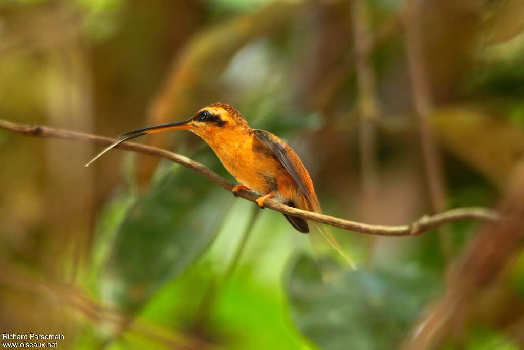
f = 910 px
Measure the width of the green leaf at (162,236) from the image. (Unit: millimetres) Return JSON.
Answer: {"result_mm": 37}
Does the width of the hummingbird at (248,159) exceed 10 mm? Return JSON.
Answer: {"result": true}
Longest side of the hummingbird at (248,159) — how long, in millimetres? Return JSON.
Answer: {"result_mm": 81}
How far into the scene is the green leaf at (162,236), counting from the camera, in millimetres? Return JSON.
Answer: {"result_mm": 410}
How far from the camera would you say the hummingbird at (248,159) is, in millimetres? Return JSON.
Answer: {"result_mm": 287}
